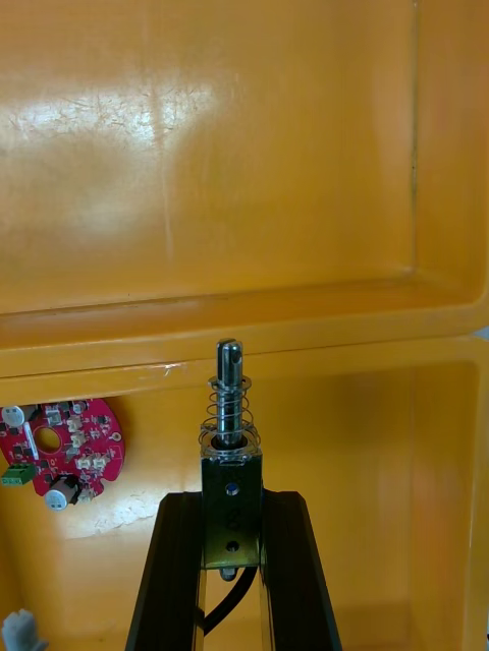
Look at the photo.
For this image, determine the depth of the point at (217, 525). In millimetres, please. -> approximately 94 mm
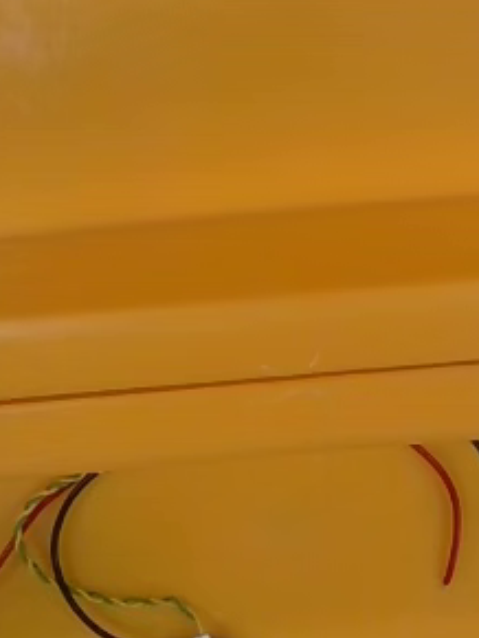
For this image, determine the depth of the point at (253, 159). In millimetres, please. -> approximately 212 mm
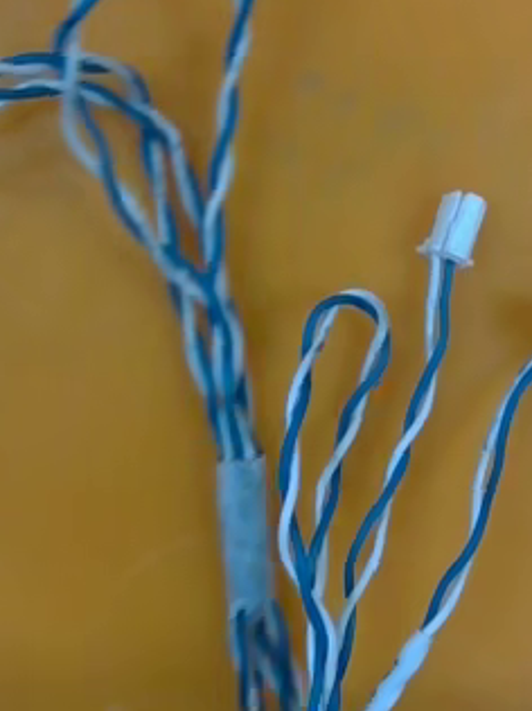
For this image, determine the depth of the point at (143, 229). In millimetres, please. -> approximately 111 mm
